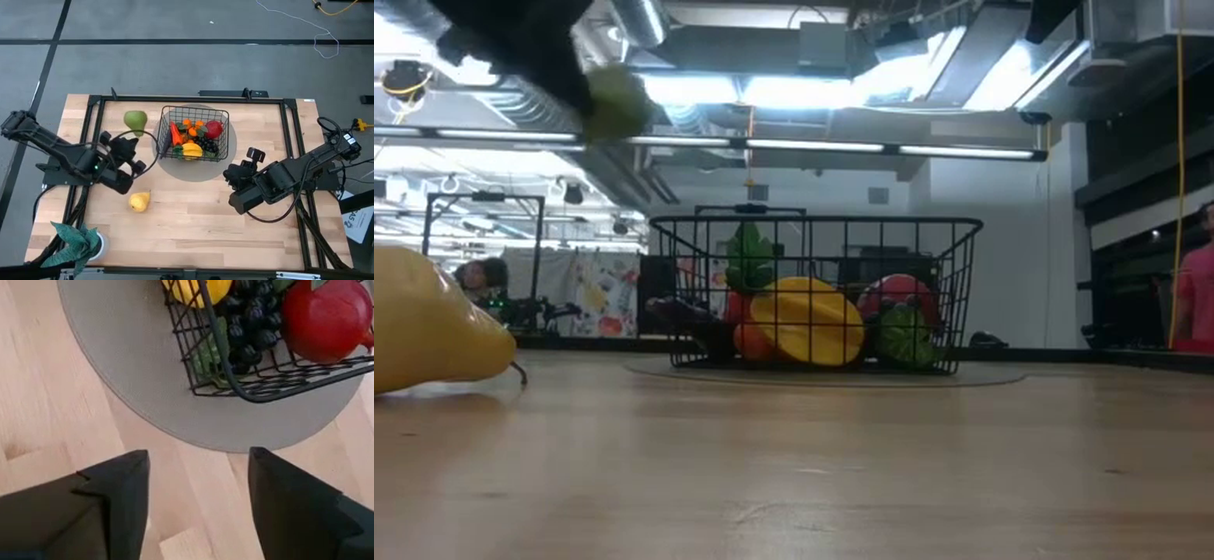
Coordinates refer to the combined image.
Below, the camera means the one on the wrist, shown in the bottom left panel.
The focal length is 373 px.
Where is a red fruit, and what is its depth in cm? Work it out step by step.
Location: (328, 318)
Endpoints: (283, 318), (373, 318)
Apparent span = 373 - 283 = 90 px
Physical span ≈ 7.8 cm
Distance from the camera = focal length · physical span / apparent span = 373 · 7.8 / 90 = 32.3 cm
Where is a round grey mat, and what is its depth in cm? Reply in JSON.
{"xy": [103, 324], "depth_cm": 33.8}
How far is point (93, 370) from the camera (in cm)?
33.1
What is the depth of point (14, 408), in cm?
30.6
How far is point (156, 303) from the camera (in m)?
0.358
